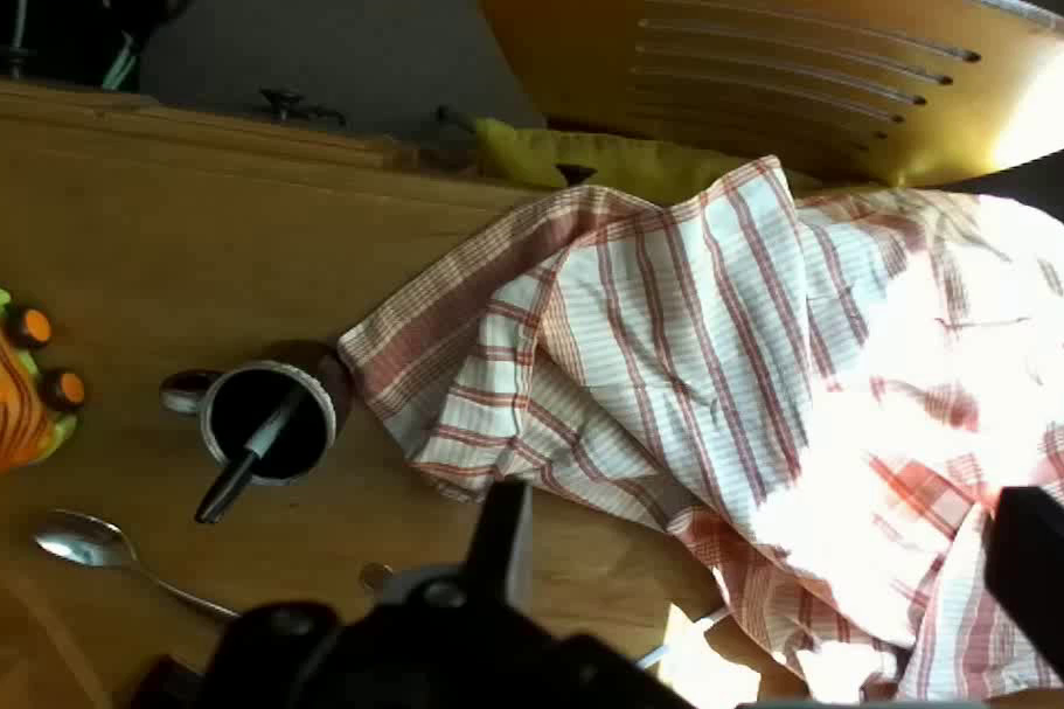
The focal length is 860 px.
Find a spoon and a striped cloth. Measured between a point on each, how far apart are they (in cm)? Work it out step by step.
Spoon: at (77, 535), depth ≈ 59.0 cm
Striped cloth: at (778, 372), depth ≈ 54.7 cm
Gap in the image plane ≈ 48.5 cm
Depth gap = 59.0 - 54.7 = 4.3 cm
Straight-line distance = √(gap in the image plane² + depth gap²) = √(48.5² + 4.3²) = 48.7 cm
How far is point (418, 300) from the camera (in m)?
0.56
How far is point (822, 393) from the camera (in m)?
0.55
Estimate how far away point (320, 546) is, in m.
0.62
